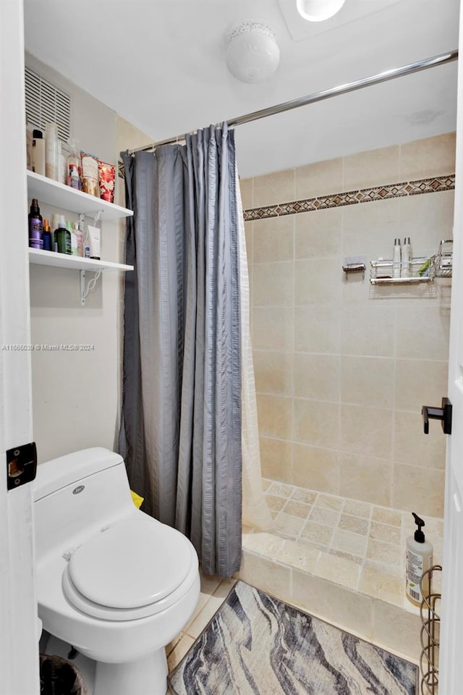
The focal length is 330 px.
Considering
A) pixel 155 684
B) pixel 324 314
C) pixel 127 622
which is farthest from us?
pixel 324 314

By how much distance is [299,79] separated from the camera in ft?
4.58

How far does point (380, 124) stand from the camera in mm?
1683

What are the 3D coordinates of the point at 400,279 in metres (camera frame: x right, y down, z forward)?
(0.94, -0.38, 1.85)

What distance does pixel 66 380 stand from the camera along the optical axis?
146cm

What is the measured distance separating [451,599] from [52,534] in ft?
4.02

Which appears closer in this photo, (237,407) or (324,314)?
(237,407)

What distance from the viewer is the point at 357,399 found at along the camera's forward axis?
204cm

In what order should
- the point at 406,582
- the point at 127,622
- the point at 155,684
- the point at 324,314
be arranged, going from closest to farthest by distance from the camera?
the point at 127,622
the point at 155,684
the point at 406,582
the point at 324,314

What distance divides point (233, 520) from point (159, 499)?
1.27 ft

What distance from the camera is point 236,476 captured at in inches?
60.4

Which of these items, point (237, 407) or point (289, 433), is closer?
point (237, 407)

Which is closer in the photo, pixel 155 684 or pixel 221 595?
pixel 155 684

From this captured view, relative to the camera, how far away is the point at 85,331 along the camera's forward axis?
155 centimetres

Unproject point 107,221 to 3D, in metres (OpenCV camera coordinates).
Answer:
(-0.61, -0.62, 1.64)

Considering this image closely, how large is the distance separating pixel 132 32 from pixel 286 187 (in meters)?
1.23

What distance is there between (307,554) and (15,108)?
1836mm

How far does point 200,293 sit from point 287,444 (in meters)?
1.30

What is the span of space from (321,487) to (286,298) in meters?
1.26

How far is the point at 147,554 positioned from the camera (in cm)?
114

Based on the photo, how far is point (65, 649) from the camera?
1.24 meters

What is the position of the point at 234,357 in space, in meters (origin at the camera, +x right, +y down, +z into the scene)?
(0.01, 0.04, 1.49)

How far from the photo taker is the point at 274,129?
173 cm
